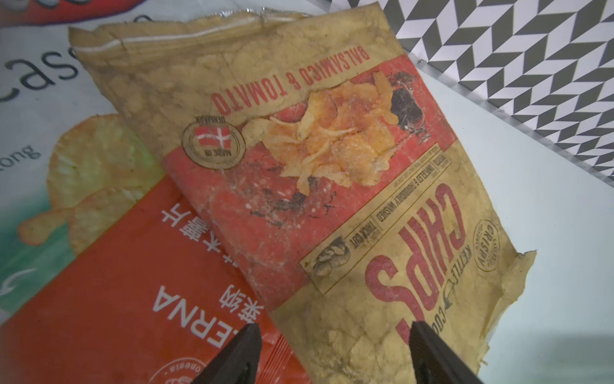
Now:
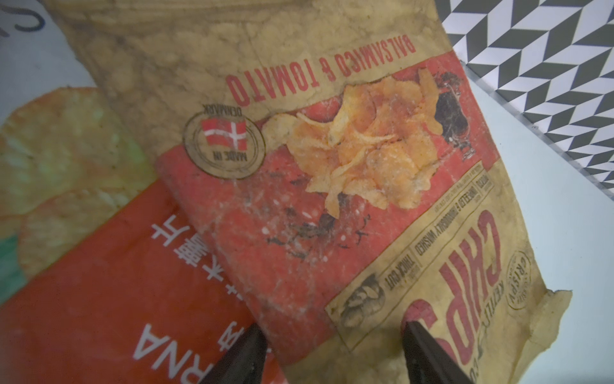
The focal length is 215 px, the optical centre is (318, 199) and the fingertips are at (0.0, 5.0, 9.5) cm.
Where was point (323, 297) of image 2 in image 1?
[298, 254]
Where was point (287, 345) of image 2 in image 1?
[271, 292]
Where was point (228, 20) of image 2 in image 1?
[210, 52]
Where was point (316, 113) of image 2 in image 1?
[286, 115]
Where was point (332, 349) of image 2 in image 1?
[308, 293]
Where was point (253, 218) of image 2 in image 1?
[238, 197]
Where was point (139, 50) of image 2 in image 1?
[145, 81]
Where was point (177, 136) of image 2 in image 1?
[177, 141]
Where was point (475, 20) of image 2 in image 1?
[427, 24]
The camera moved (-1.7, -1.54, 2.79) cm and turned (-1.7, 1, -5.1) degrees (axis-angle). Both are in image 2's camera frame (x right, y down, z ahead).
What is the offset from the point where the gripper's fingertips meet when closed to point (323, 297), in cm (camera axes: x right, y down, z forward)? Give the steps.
Same point in image 1: (298, 254)
Lens distortion: small
Corrected for the turn = (298, 254) rotated by (1.7, -1, 5.1) degrees = (290, 245)
Parallax in y = 245 − 297 = -52 px
Pixels from centre = 245 − 199 = 46 px
Depth = (focal length × move down − pixels from centre × move ahead) / parallax = (215 × (-1.54) − 46 × 2.79) / (-52) = (-331.1 − 128.34) / (-52) = -459.44 / (-52) = 8.8 cm
Right of the camera ≈ 0.2 cm
Down from the camera ≈ 3.7 cm
Offset = (right, down, depth) − fingertips = (0.2, 3.7, 8.8) − (0.0, 5.0, 9.5) = (0.2, -1.3, -0.7) cm
Between the fingers? maybe
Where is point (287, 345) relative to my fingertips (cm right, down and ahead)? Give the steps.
Same point in image 1: (271, 292)
Lens distortion: small
Corrected for the turn = (271, 292) rotated by (1.7, -1, 5.1) degrees = (260, 280)
Parallax in y = 280 − 345 = -65 px
Pixels from centre = 280 − 199 = 81 px
Depth = (focal length × move down − pixels from centre × move ahead) / parallax = (215 × (-1.54) − 81 × 2.79) / (-65) = (-331.1 − 225.99) / (-65) = -557.09 / (-65) = 8.6 cm
Right of the camera ≈ -1.3 cm
Down from the camera ≈ 5.4 cm
Offset = (right, down, depth) − fingertips = (-1.3, 5.4, 8.6) − (0.0, 5.0, 9.5) = (-1.3, 0.4, -0.9) cm
Between the fingers? yes
